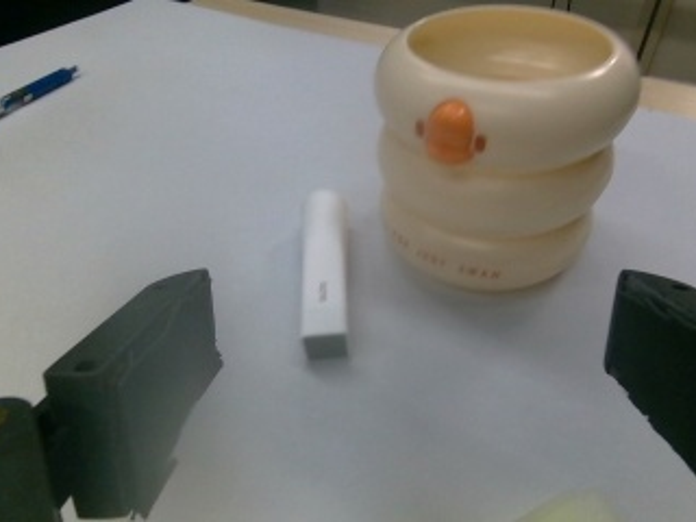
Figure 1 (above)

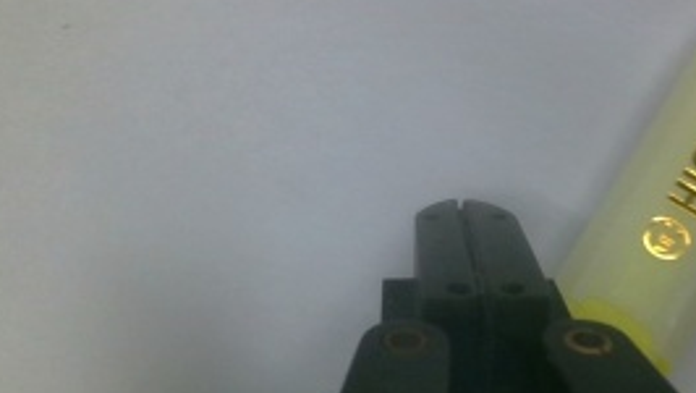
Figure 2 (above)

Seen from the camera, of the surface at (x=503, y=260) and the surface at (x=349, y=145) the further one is the surface at (x=349, y=145).
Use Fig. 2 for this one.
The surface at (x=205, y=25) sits 0.141 m from the camera.
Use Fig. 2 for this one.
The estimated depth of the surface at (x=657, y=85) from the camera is 0.116 m.
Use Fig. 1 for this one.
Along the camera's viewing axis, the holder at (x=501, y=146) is 0.159 m out.
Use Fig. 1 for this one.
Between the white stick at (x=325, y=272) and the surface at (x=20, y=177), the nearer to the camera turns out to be the white stick at (x=325, y=272).
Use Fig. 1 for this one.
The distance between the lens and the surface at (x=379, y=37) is 0.507 m.
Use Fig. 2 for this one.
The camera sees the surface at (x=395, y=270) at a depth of 0.115 m.
